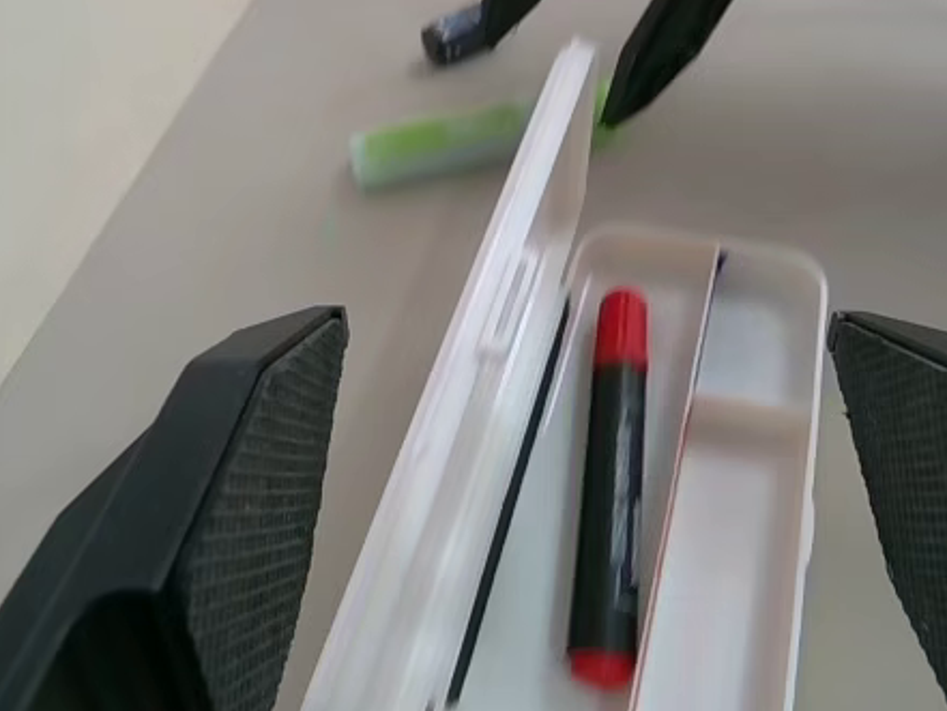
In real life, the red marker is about 5 inches long.
